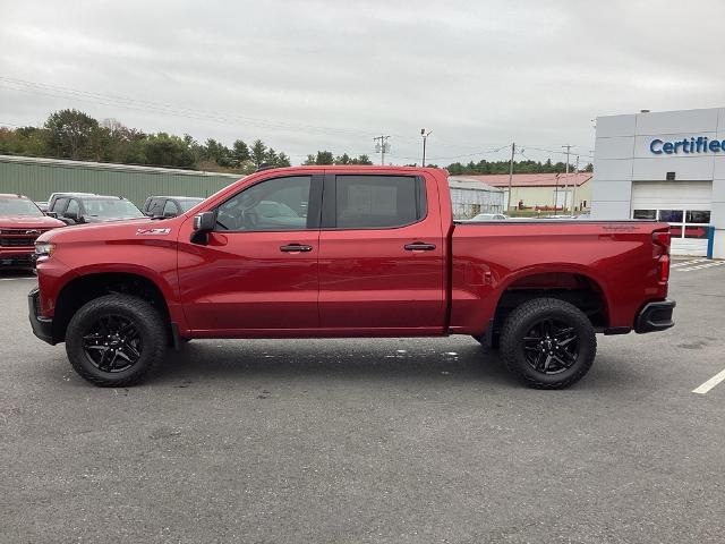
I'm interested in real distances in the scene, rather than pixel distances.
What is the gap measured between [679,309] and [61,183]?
31.6 meters

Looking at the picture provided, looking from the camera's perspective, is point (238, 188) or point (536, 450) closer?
point (536, 450)

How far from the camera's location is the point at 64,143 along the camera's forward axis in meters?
72.8

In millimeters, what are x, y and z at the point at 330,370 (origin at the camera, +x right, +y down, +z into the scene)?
(-315, 957, 6105)

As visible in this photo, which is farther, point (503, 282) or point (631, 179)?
point (631, 179)

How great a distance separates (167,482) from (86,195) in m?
15.4

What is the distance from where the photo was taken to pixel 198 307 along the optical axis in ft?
17.5

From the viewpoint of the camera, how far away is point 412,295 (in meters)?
5.37

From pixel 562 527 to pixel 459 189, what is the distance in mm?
73221

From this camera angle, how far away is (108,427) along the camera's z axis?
4461mm

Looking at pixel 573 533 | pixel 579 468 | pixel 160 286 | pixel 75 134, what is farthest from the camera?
pixel 75 134

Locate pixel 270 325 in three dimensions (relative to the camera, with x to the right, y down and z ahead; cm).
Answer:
(-80, 47, 542)

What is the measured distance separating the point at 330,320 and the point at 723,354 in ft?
15.3

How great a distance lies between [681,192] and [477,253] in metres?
23.9

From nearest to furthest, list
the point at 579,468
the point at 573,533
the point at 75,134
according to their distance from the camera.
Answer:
1. the point at 573,533
2. the point at 579,468
3. the point at 75,134

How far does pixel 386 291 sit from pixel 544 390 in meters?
1.65

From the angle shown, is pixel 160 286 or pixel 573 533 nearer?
pixel 573 533

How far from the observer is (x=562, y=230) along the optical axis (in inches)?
213

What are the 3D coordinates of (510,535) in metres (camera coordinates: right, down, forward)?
(0.73, 1.30, 3.08)

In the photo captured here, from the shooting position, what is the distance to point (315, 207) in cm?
546

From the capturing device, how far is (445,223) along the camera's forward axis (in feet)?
17.8

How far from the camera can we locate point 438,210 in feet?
18.0

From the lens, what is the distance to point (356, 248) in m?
5.32
